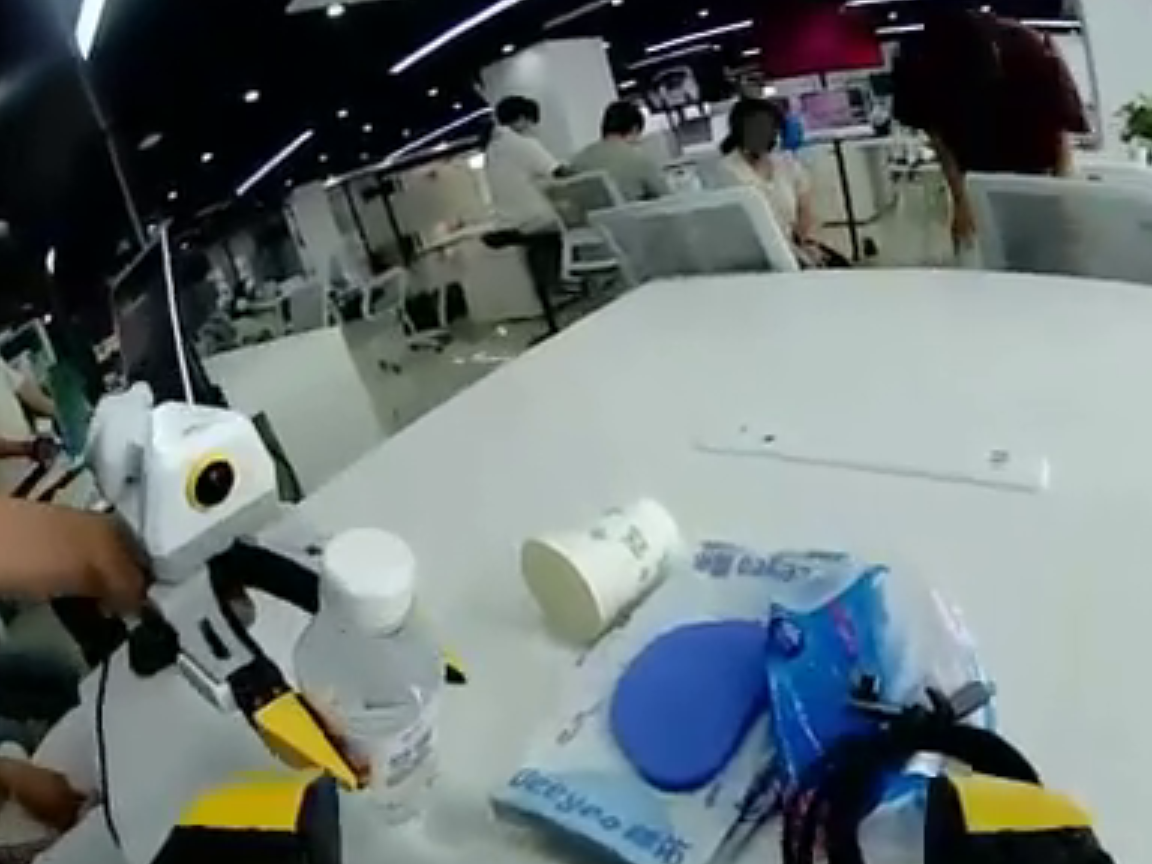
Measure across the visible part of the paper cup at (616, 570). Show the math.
Actual size: about 9.4 cm
Edges: (535, 599), (674, 551)
Apparent size = sqrt((674 - 535)^2 + (599 - 551)^2) = 147 px
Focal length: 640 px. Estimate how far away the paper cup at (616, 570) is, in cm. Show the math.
Depth = focal length * actual size / apparent size = 640 * 9.4 / 147 = 40.9 cm
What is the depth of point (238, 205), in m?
4.752
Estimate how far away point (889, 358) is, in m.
0.642
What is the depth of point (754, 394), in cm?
64.3
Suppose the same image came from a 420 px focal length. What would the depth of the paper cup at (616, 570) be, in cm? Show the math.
Depth = focal length * actual size / apparent size = 420 * 9.4 / 147 = 26.9 cm
